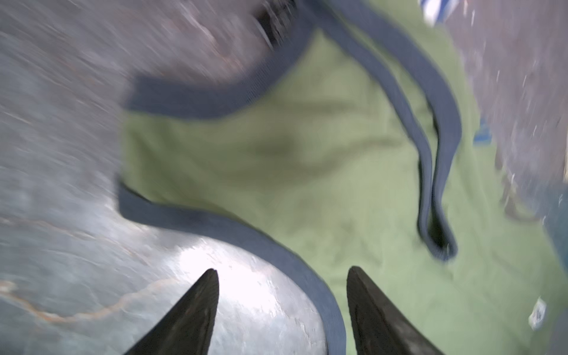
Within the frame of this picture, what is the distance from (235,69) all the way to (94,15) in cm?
7.0

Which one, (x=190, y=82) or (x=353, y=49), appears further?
(x=353, y=49)

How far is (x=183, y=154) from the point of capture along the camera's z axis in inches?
4.73

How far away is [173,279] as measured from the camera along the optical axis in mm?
127

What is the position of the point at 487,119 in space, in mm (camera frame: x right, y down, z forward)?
(229, -53, 222)

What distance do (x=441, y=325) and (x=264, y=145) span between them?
0.300 metres

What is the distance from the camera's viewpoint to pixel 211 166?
0.126m

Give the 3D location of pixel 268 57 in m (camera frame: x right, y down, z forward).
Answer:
(-0.010, -0.069, 0.130)

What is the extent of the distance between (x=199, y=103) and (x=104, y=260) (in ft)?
0.329

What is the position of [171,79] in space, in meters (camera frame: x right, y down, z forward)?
(-0.064, -0.049, 0.113)

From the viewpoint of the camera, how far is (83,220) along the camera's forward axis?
10.8 cm

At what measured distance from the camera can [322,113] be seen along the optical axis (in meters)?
0.148

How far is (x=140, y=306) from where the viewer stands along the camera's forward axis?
0.123 metres

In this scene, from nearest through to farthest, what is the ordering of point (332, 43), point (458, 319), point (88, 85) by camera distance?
point (88, 85), point (332, 43), point (458, 319)

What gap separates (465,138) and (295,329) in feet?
0.808

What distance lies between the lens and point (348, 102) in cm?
15.5

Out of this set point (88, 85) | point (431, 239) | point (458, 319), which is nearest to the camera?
point (88, 85)

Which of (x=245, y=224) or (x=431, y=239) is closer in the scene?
(x=245, y=224)

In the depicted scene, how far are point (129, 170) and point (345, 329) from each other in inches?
8.36

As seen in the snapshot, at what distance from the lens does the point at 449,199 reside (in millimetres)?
215

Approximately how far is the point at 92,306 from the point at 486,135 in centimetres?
37.3

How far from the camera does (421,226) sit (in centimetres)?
20.2

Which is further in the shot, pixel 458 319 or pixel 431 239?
pixel 458 319
